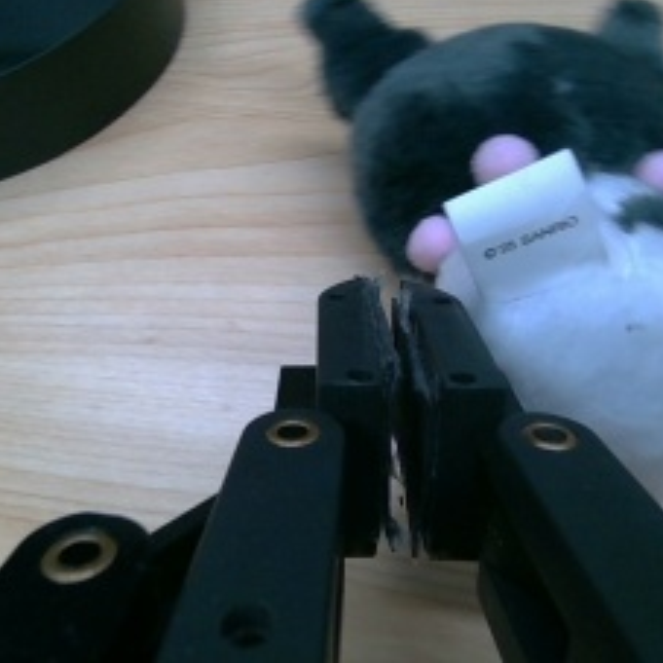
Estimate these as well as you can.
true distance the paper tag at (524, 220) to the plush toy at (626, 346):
2.0cm
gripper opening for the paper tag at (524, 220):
1.7cm
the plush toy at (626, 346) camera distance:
7.6cm
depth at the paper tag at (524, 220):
8.1cm
